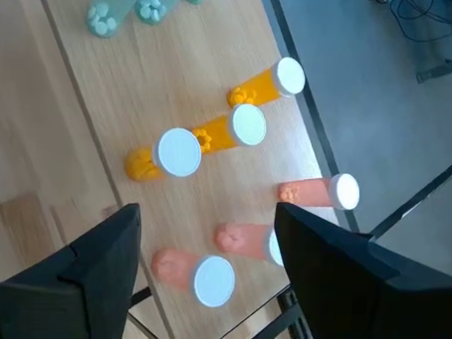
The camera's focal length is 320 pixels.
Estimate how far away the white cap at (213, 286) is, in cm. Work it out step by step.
Actual size ≈ 2.6 cm
Edges: (213, 255), (213, 306)
Size in the image = 306 − 255 = 51 px
Depth = focal length × actual size / size in the image = 320 × 2.6 / 51 = 16.3 cm
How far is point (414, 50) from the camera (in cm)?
247.6
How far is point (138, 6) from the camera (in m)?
0.237
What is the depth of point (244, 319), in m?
0.250
